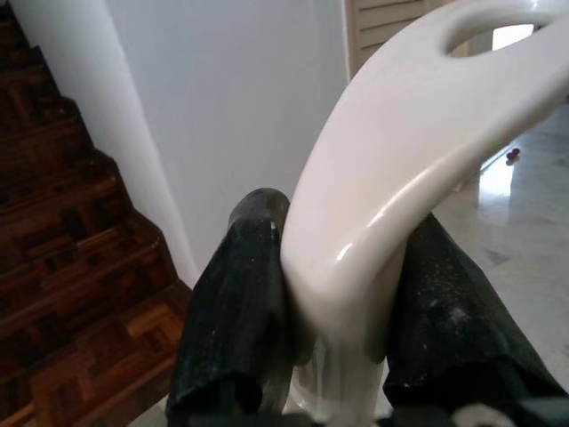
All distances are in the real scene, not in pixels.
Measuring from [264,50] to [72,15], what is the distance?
0.436m

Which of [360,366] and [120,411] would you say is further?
[120,411]

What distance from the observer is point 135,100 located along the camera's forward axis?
725 mm

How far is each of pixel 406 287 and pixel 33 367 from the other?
1.124m

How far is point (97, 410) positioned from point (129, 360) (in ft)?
0.393

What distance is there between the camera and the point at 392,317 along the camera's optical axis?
63 millimetres

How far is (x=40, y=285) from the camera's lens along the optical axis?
941 millimetres

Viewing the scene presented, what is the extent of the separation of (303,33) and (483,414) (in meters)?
0.950

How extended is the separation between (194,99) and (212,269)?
2.574 feet

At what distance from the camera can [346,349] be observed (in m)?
0.063

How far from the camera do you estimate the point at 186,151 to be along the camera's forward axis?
797 millimetres

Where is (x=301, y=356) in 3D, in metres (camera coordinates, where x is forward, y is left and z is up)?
(0.068, -0.004, -0.028)

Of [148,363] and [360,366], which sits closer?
[360,366]

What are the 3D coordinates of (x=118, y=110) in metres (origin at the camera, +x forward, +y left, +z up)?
(0.832, 0.382, 0.227)

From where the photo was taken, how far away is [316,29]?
0.908 m

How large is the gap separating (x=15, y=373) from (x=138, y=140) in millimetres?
651

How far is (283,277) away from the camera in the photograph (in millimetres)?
63

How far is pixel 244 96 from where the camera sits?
84.0cm

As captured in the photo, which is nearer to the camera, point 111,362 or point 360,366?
point 360,366

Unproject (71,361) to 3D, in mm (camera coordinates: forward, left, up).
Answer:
(902, 533, -387)

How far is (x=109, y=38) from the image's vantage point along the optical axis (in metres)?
0.691
